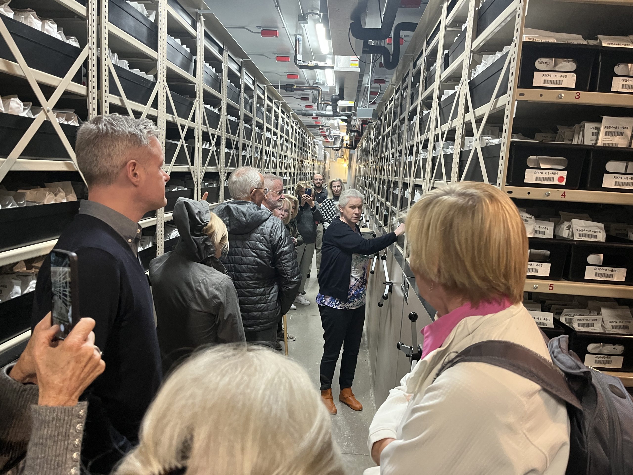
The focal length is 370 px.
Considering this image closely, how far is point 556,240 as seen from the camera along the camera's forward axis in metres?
1.54

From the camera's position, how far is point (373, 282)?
4684 millimetres

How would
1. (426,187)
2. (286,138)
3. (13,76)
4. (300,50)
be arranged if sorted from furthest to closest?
(286,138) → (300,50) → (426,187) → (13,76)

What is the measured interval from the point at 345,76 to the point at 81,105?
516 cm

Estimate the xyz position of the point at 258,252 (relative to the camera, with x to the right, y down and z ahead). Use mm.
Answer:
(-431, 115, 2764)

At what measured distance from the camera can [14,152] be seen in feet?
4.96

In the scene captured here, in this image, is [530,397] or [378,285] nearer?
[530,397]

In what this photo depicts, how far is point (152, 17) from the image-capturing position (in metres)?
2.63

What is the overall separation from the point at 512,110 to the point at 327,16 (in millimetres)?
4594

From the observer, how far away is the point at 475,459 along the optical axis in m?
0.76

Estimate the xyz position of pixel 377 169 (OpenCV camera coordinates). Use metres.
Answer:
(1.12, -1.24, 6.80)

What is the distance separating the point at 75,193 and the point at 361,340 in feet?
12.9

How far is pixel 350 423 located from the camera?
10.9 feet

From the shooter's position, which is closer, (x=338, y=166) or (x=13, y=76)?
(x=13, y=76)

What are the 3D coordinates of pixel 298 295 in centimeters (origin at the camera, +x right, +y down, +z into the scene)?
(-29, 97, 620)

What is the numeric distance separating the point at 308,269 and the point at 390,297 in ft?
11.0

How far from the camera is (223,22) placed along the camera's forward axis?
590cm

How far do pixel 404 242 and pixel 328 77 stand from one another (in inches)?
244

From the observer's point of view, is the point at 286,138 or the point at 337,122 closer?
the point at 286,138

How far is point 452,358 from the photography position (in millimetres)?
871

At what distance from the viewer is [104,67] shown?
203 cm

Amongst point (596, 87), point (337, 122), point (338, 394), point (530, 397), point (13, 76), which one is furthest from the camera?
point (337, 122)

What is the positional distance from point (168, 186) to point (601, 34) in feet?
10.6
